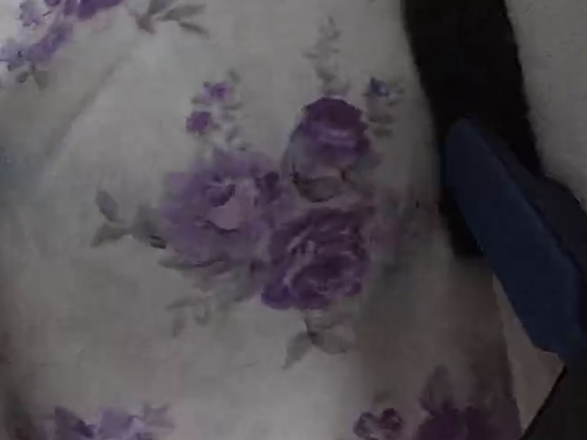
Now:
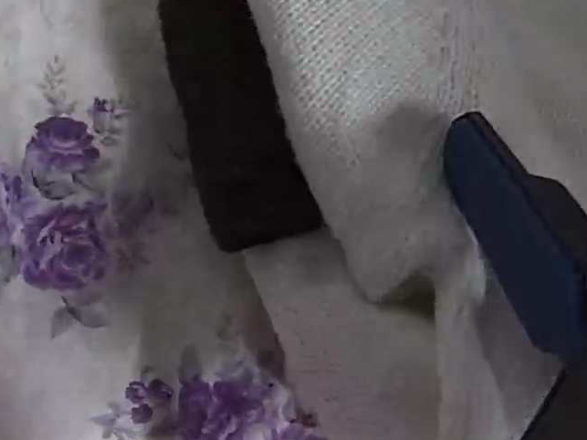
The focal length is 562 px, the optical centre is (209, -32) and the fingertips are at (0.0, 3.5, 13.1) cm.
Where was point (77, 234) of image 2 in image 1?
[335, 243]
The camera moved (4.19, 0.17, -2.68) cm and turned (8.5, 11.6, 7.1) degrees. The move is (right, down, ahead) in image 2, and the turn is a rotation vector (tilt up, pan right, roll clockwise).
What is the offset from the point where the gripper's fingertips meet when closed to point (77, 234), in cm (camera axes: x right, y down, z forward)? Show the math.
Match in image 1: (335, 243)
Lens distortion: too large to triangulate
Depth by eye ≈ 11.4 cm
Right of the camera ≈ -3.0 cm
Down from the camera ≈ 6.0 cm
Offset = (right, down, depth) - fingertips = (-3.0, 6.0, 11.4) - (0.0, 3.5, 13.1) = (-3.0, 2.5, -1.7) cm
Would closing now pinch that exact spot? no
